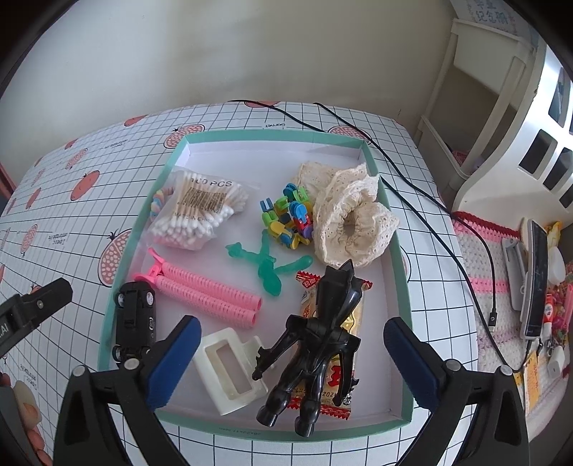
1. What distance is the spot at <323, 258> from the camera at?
Estimated at 16.2 cm.
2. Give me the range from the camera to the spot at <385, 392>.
13.2 cm or so.
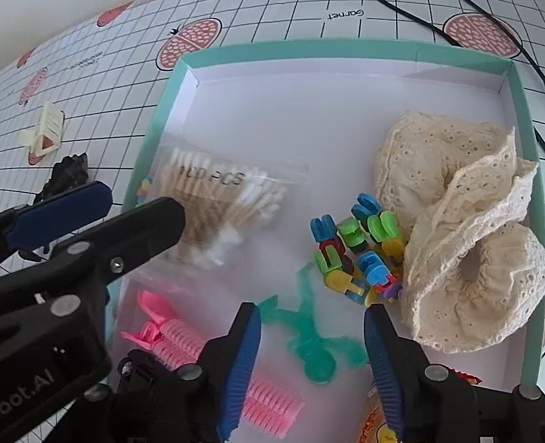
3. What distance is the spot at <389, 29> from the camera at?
Estimated at 20.5 cm.
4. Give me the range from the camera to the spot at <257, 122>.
20.4 cm or so.
